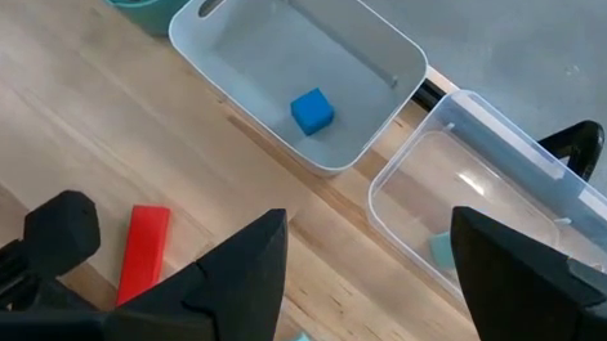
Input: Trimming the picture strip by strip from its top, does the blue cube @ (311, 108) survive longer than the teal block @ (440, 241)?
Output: no
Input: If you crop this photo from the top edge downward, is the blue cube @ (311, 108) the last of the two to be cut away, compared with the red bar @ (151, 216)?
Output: no
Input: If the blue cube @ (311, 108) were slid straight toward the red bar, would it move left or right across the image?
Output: left
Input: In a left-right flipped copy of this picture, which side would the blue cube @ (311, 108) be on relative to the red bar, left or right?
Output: left
